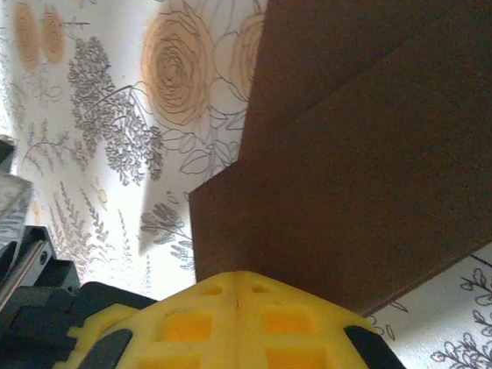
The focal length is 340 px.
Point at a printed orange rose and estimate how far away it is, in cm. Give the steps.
Pixel: (176, 65)
Endpoints: (174, 11), (181, 124)
Span in pixels = √((181 - 174)² + (124 - 11)²) = 113 px
Actual span ≈ 3.8 cm
Distance = focal length · actual span / span in pixels = 340 · 3.8 / 113 = 11.4 cm
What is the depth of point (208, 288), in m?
0.080
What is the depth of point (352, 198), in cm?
7.5
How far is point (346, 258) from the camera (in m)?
0.079
